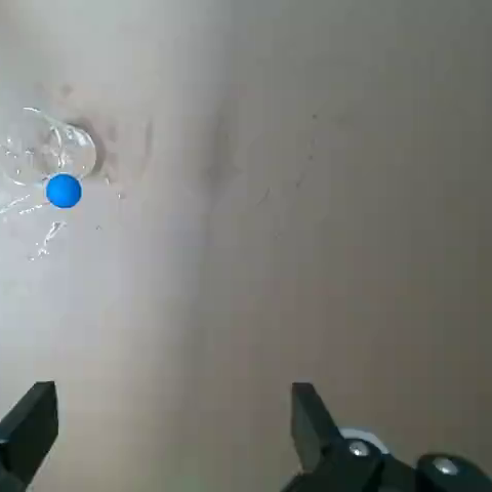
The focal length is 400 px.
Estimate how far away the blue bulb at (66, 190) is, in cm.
38.9
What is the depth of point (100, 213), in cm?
59.9
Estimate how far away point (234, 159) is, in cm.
56.5
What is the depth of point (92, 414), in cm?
65.1
